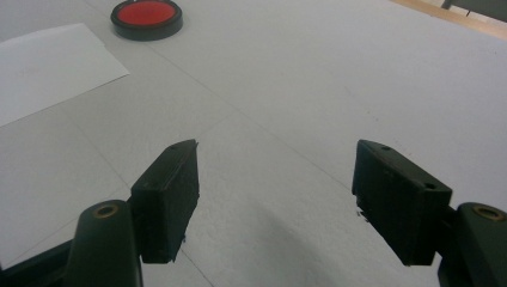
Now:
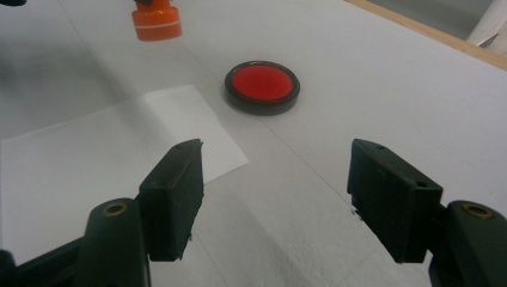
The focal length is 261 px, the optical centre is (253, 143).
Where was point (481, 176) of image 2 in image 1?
[330, 65]
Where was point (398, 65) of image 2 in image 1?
out of view
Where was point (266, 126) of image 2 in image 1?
[150, 47]
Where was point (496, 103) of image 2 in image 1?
[358, 15]
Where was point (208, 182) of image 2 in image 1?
[91, 91]
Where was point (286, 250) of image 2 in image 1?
[154, 128]
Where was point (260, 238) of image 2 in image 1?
[133, 123]
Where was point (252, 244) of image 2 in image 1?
[126, 127]
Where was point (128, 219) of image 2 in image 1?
on the gripper
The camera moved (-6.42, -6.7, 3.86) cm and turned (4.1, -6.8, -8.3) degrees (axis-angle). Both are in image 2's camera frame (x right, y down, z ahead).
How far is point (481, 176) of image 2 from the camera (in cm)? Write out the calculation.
Same point in image 1: (330, 65)
Lens distortion: small
Corrected for the turn = (330, 65) rotated by (-4.1, 6.8, 8.3) degrees = (373, 96)
Parallax in x = 373 - 481 = -108 px
Pixels from centre = 373 - 253 = 120 px
Depth = (focal length · move right - pixels from centre · move ahead) / parallax = (261 · (-6.42) - 120 · 3.86) / (-108) = (-1675.62 - 463.2) / (-108) = -2138.82 / (-108) = 19.8 cm
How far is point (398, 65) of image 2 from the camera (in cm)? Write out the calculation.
Same point in image 1: out of view, so can't triangulate
Depth by eye ≈ 29.7 cm
